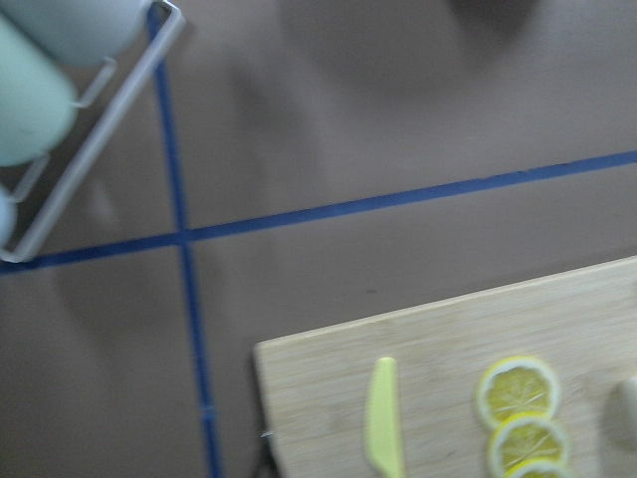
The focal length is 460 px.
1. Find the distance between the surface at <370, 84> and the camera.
Somewhere near 35.5 cm.
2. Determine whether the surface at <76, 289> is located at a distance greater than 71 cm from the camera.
nope
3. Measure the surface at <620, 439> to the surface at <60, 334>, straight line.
Approximately 42.0 cm.
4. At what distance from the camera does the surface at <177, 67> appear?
35.4 cm or so.
